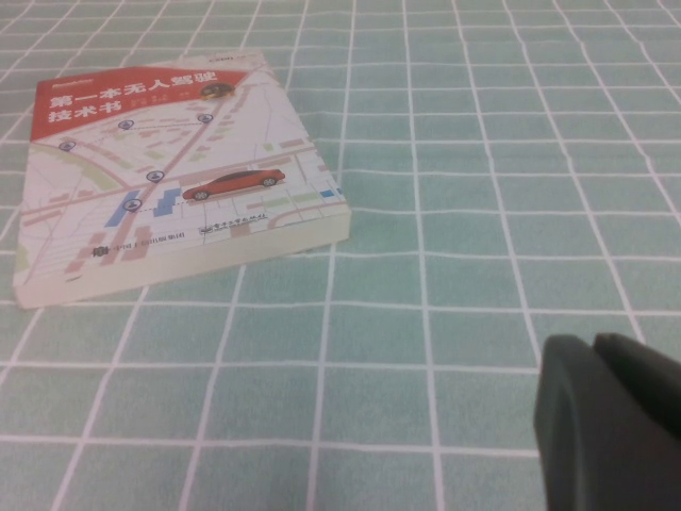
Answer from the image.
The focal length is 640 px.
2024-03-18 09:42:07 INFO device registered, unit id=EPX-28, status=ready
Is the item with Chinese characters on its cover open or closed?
Closed
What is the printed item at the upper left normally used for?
Reading and learning
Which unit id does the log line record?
The log line records the unit id EPX-28.
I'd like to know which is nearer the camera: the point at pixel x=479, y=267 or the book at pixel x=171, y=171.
The point at pixel x=479, y=267.
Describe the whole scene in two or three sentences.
A thick paperback book with a red and white cover lies on a pale green surface with a grid of white lines. Its cover shows a street map and a red car beneath a Chinese title. A dark object, likely part of the gripper, pokes in at the lower right corner.
